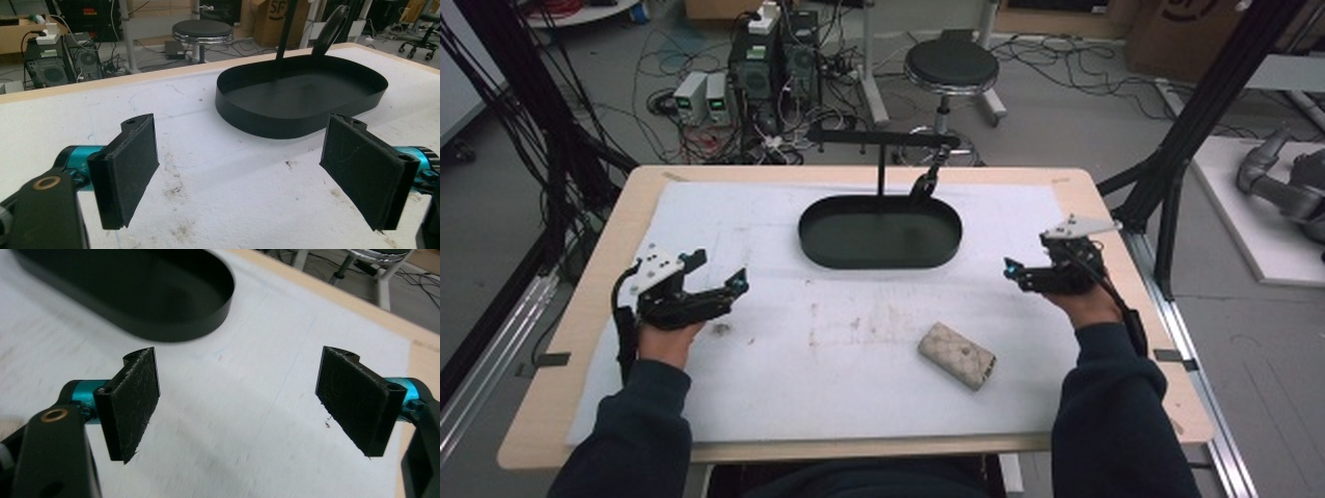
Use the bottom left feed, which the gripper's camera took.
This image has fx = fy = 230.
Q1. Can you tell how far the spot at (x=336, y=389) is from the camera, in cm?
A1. Depth: 10.0 cm.

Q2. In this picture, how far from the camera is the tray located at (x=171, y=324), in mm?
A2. Maybe 216 mm.

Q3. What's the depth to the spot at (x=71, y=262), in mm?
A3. The spot at (x=71, y=262) sits about 282 mm away.

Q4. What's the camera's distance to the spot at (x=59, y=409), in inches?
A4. The camera is 2.7 in from the spot at (x=59, y=409).

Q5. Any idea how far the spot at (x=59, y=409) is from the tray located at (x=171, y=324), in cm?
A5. approx 15.8 cm

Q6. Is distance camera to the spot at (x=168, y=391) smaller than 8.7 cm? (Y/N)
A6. N

